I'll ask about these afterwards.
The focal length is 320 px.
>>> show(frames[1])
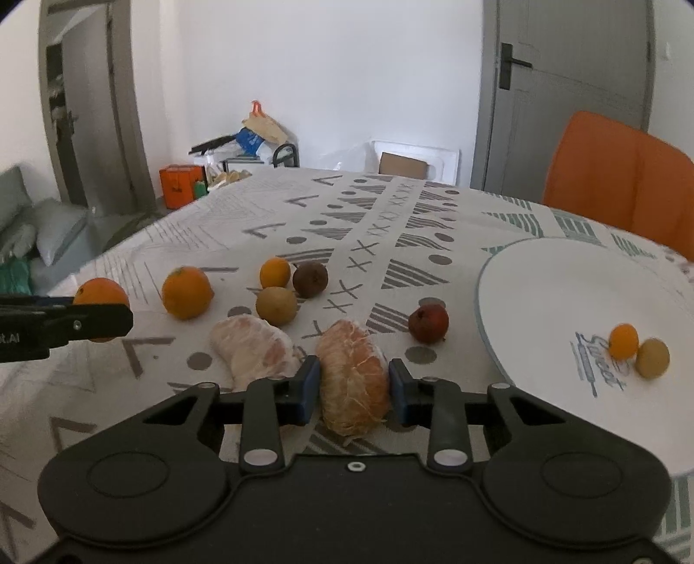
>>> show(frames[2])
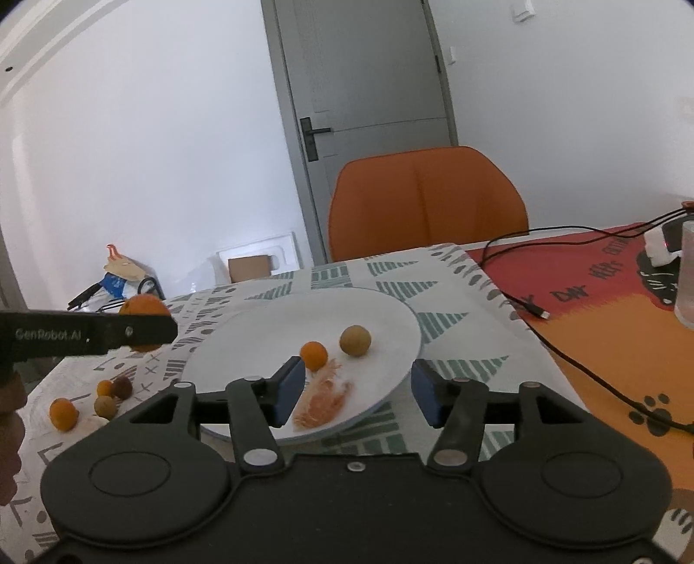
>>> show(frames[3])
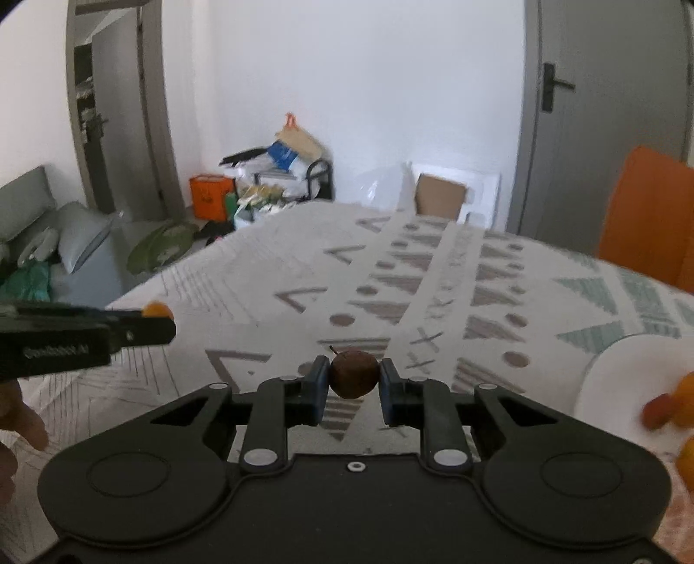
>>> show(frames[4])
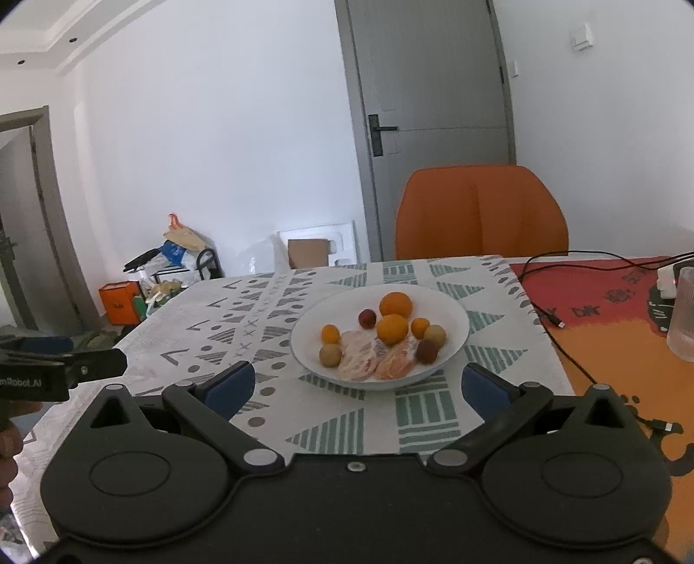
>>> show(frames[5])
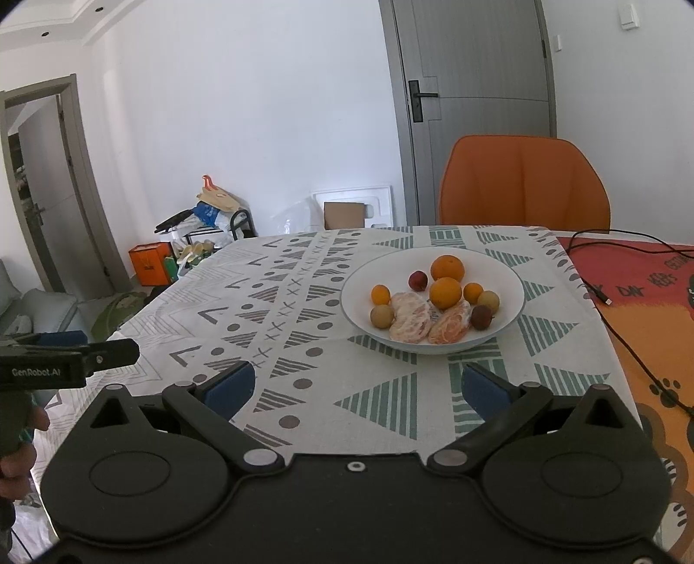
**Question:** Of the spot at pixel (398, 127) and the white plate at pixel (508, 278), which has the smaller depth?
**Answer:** the white plate at pixel (508, 278)

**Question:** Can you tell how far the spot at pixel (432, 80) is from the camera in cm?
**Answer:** 141.8 centimetres

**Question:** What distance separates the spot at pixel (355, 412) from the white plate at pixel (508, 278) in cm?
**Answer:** 23.3 centimetres

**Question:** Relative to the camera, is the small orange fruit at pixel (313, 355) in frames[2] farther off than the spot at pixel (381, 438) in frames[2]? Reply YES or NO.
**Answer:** YES

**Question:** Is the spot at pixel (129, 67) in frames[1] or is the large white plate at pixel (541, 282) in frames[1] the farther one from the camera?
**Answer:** the spot at pixel (129, 67) in frames[1]

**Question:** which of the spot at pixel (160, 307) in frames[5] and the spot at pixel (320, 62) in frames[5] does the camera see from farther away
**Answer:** the spot at pixel (320, 62) in frames[5]

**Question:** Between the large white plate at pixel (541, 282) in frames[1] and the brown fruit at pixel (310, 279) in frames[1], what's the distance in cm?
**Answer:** 17.0 centimetres

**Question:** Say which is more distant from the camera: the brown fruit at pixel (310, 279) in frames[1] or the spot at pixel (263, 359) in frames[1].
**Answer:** the brown fruit at pixel (310, 279) in frames[1]

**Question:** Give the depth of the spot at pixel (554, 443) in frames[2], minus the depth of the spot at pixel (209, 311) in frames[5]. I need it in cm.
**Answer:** -39.0 centimetres

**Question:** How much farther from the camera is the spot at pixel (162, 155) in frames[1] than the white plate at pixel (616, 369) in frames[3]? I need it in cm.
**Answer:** 201.1 centimetres

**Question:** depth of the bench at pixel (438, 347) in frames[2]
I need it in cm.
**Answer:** 28.0 centimetres

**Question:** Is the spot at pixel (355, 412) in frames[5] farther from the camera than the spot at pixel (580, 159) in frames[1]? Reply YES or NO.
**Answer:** NO

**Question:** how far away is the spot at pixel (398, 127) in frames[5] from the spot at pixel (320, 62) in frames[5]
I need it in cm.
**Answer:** 59.0 centimetres

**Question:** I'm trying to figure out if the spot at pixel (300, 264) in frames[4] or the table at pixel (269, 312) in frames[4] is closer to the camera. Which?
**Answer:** the table at pixel (269, 312) in frames[4]

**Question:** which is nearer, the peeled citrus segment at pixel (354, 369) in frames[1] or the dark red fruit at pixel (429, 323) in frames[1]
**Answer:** the peeled citrus segment

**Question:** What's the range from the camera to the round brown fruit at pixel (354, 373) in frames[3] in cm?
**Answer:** 12.0 centimetres

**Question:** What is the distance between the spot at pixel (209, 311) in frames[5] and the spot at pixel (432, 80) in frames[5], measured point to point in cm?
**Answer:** 160.7 centimetres

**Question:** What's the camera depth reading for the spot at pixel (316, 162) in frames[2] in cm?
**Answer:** 158.7 centimetres

